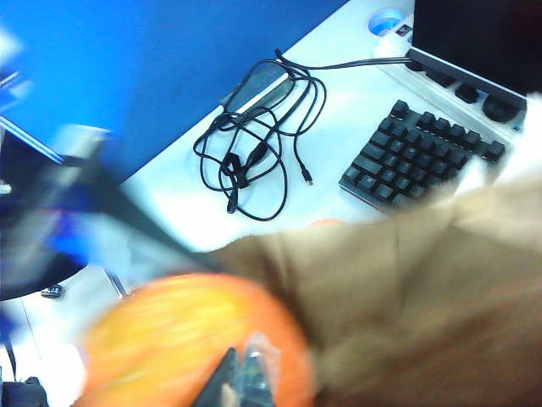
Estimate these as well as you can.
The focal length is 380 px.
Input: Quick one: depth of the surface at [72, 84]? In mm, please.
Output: 464
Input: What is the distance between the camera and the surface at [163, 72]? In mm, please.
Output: 529
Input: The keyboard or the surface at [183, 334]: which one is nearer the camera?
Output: surface at [183, 334]
